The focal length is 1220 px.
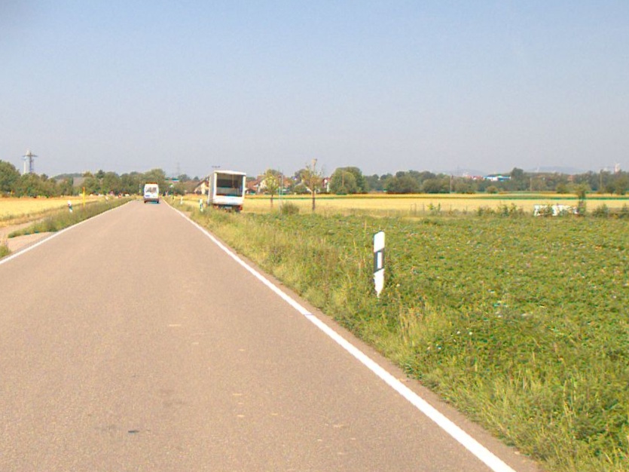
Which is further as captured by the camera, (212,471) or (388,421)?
(388,421)

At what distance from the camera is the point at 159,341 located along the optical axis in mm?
12326

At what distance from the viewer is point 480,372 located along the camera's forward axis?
9411 mm

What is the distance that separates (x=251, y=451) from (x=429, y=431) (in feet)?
4.54

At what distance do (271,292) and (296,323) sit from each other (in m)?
4.46

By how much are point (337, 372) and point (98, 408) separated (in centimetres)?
270

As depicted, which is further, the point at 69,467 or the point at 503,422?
the point at 503,422

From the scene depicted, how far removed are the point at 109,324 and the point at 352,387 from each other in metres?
4.75

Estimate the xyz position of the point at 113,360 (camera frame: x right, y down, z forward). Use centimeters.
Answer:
(-181, 107, 1087)

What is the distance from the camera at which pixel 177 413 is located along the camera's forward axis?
331 inches

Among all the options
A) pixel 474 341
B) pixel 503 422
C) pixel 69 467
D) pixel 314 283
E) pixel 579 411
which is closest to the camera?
pixel 69 467

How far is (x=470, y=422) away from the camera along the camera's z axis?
8483 millimetres

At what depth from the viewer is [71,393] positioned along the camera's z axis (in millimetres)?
9028

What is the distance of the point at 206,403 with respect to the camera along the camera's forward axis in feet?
28.8

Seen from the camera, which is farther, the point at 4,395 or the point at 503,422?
the point at 4,395

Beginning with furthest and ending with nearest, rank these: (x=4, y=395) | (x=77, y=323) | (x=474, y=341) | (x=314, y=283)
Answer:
(x=314, y=283) > (x=77, y=323) > (x=474, y=341) > (x=4, y=395)

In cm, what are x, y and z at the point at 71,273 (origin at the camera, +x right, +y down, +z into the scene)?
(-461, 68, 2283)

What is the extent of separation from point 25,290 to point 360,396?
11.0m

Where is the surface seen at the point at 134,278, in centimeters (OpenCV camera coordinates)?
(-314, 71, 2110)

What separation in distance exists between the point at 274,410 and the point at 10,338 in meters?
5.00

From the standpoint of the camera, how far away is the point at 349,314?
14.3m

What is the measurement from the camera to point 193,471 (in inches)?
264

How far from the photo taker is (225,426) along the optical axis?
8027 mm
